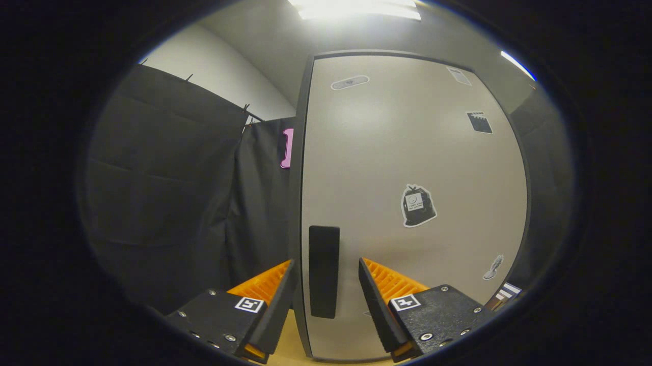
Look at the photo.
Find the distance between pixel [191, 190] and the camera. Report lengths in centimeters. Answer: 75.4 centimeters
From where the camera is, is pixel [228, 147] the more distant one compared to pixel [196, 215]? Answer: Yes
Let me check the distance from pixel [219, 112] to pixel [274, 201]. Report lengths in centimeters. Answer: 94.1 centimeters
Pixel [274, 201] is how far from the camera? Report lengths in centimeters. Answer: 102.6 centimeters
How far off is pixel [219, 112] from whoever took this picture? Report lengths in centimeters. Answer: 95.7 centimeters
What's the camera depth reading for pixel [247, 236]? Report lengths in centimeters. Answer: 93.9 centimeters
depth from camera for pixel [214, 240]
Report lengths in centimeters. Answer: 82.2 centimeters
